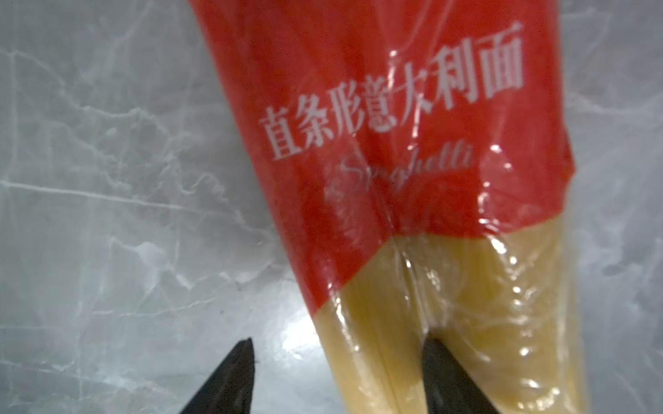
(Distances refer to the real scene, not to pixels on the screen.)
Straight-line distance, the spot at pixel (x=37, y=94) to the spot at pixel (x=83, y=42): 1.1 in.
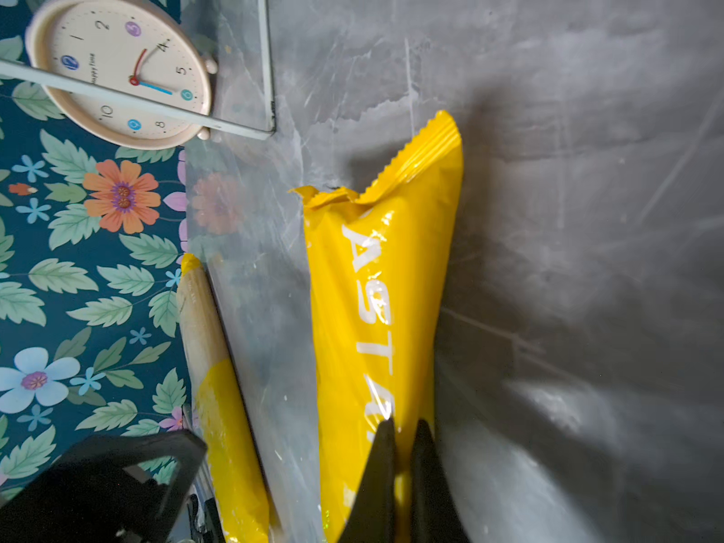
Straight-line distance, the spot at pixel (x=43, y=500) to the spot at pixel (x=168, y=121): 12.3 in.
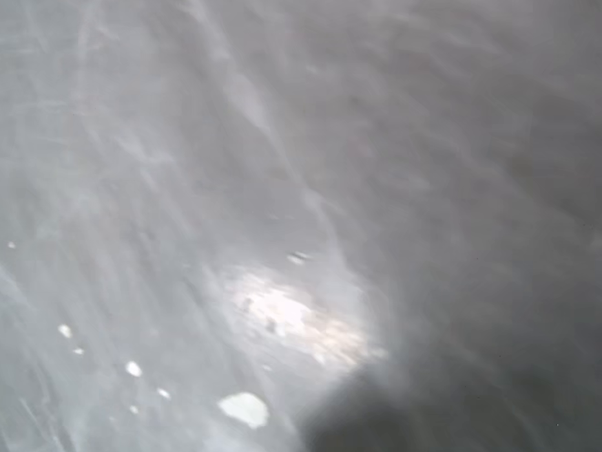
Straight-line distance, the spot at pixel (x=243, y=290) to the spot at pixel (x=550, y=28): 2.8 in.
